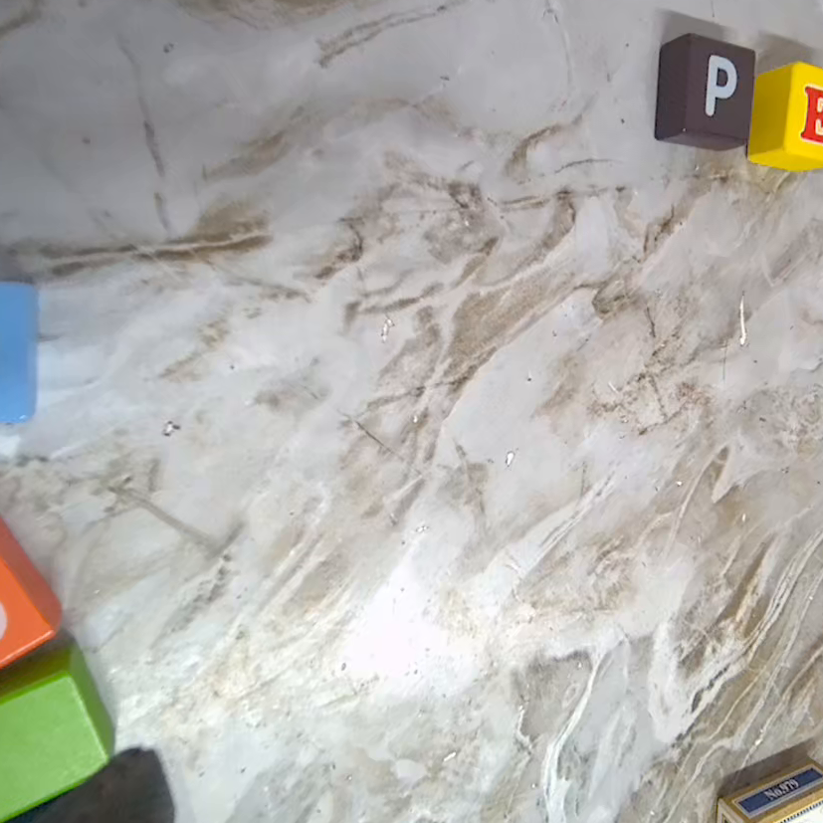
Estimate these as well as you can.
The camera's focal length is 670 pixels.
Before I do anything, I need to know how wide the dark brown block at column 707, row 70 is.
~0.033m
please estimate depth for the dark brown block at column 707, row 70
~0.221m
